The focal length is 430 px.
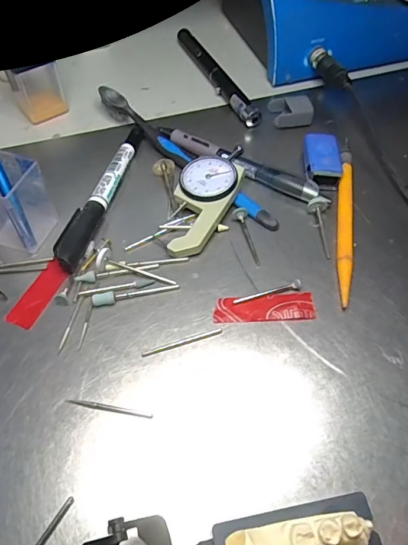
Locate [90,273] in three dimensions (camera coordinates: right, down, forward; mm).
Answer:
(-65, 1, 246)

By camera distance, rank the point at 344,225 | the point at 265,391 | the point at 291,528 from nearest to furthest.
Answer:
1. the point at 291,528
2. the point at 265,391
3. the point at 344,225

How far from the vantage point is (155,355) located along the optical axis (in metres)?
0.22

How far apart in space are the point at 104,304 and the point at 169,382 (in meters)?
0.06

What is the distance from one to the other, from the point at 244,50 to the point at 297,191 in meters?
0.20

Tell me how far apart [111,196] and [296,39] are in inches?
8.05

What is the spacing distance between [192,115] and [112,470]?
0.894 ft

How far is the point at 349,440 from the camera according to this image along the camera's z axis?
7.71 inches

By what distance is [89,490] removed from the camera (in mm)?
185

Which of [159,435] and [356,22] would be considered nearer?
[159,435]

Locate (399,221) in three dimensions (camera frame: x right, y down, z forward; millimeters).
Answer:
(126, -33, 276)

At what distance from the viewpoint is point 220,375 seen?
0.21 m

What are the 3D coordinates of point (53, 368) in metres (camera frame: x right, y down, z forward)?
(-0.077, 0.049, 0.218)

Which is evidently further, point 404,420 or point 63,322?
point 63,322

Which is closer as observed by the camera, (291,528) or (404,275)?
(291,528)

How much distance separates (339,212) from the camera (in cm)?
27.3

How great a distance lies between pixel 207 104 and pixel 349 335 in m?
0.23

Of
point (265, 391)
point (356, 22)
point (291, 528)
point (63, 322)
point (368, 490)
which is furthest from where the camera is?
point (356, 22)

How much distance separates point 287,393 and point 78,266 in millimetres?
137

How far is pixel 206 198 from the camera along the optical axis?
26.8 cm

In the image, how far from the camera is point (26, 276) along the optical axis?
0.26 metres

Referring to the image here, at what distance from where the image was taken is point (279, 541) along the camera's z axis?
0.509ft

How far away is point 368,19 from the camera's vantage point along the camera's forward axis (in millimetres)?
354
